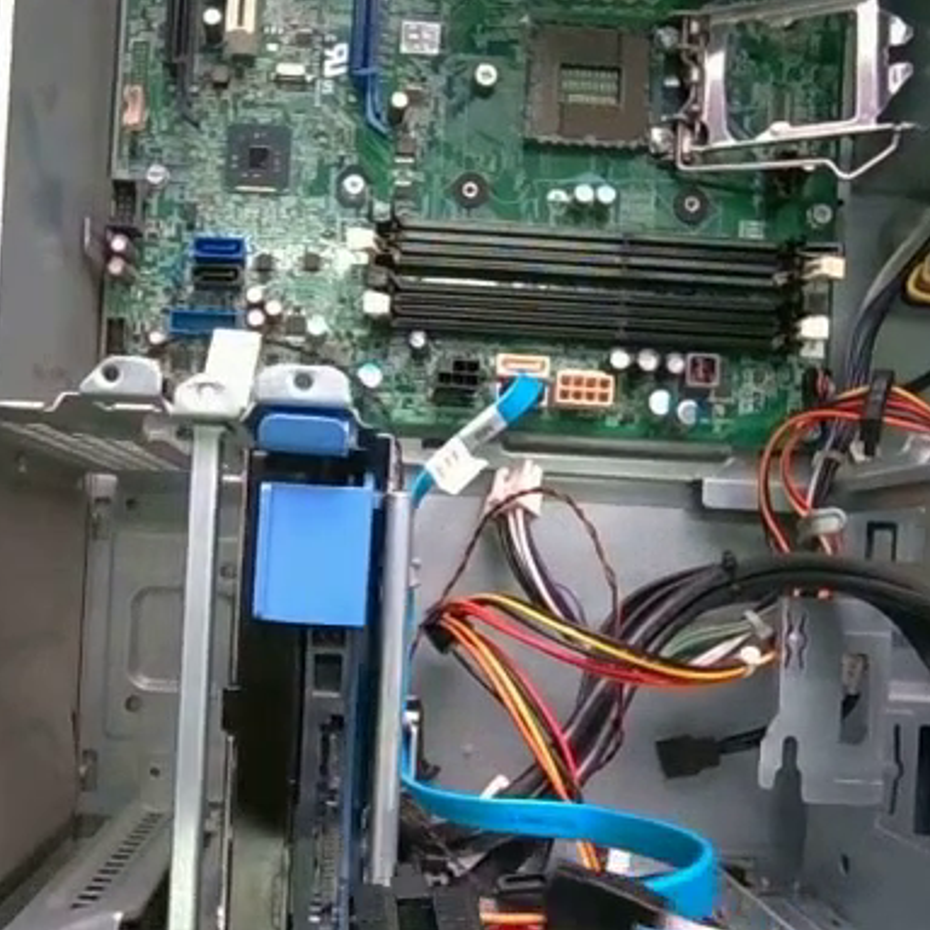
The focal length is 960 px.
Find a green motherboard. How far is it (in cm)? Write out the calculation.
Pixel: (500, 110)
Edge pixels: (118, 194), (837, 206)
Apparent span = sqrt((837 - 118)**2 + (206 - 194)**2) = 719 px
Actual span ~ 24.2 cm
Depth = focal length * actual span / apparent span = 960 * 24.2 / 719 = 32.3 cm
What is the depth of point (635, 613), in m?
0.291
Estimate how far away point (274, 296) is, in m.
0.322
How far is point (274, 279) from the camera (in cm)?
32.2
